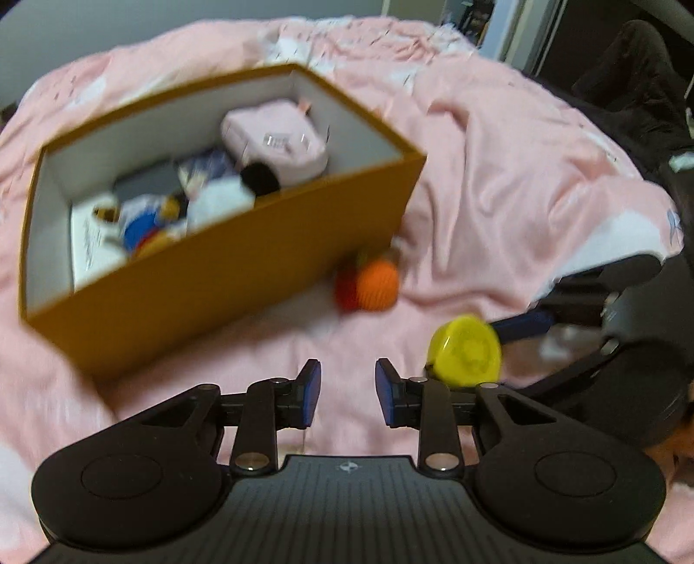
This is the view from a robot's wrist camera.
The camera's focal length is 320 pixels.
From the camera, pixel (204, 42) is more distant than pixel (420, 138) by 7 cm.
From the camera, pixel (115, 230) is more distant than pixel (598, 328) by 10 cm.
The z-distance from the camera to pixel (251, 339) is 25 cm.
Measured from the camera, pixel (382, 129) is 25 cm away.
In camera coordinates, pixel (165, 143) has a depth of 29 cm.
